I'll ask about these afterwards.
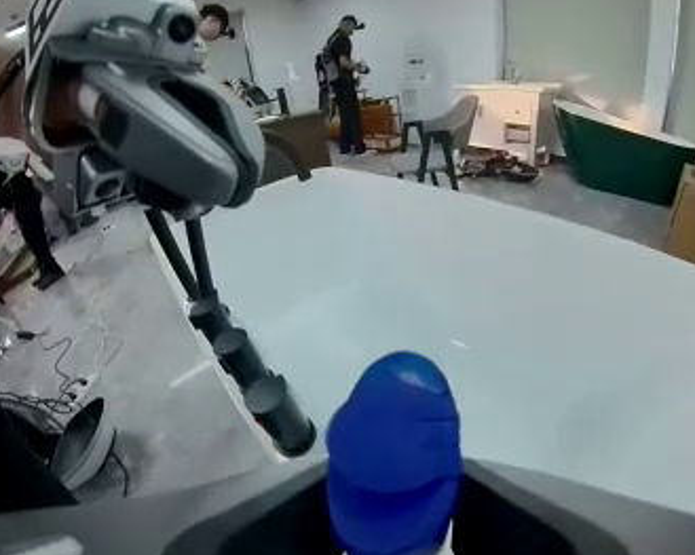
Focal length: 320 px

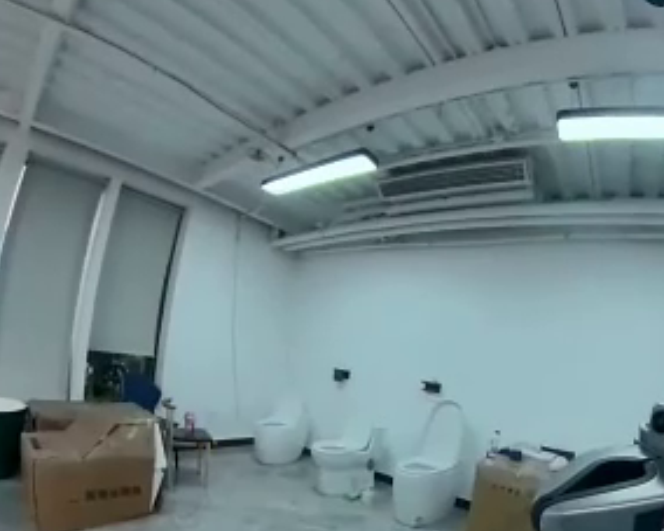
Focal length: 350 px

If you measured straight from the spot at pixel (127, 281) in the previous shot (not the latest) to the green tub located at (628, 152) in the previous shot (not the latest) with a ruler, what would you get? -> The direct distance between the spot at pixel (127, 281) in the previous shot (not the latest) and the green tub located at (628, 152) in the previous shot (not the latest) works out to 4.07 m.
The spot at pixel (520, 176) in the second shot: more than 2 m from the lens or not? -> yes
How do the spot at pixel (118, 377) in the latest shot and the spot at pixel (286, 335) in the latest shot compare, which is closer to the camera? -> Of the spot at pixel (118, 377) in the latest shot and the spot at pixel (286, 335) in the latest shot, the shallower in depth is the spot at pixel (118, 377) in the latest shot.
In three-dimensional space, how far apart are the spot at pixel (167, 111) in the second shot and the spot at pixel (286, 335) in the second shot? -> Taking depth into account, the spot at pixel (167, 111) in the second shot and the spot at pixel (286, 335) in the second shot are 3.07 m apart.
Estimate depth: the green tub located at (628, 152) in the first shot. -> The depth of the green tub located at (628, 152) in the first shot is 1.89 m.
